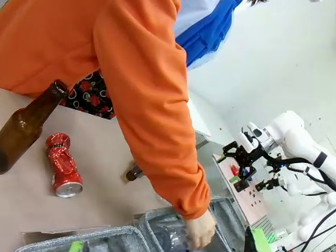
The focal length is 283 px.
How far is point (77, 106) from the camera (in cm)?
132.4
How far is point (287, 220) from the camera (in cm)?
330.2
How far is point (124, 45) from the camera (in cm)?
42.6
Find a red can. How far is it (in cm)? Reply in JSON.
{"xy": [62, 166], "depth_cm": 50.5}
